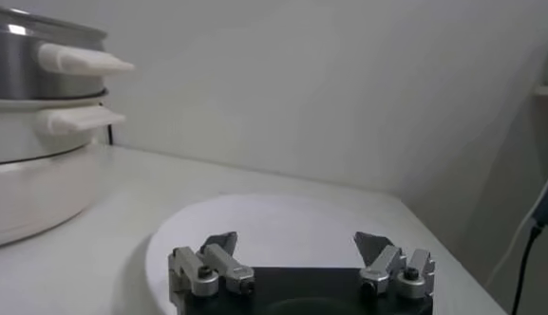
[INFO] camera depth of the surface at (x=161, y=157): 65.4cm.
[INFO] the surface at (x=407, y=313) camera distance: 12.8cm.
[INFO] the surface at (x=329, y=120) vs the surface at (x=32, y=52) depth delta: 36.1cm.
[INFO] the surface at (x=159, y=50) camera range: 62.3cm.
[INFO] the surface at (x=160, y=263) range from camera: 29.4cm.
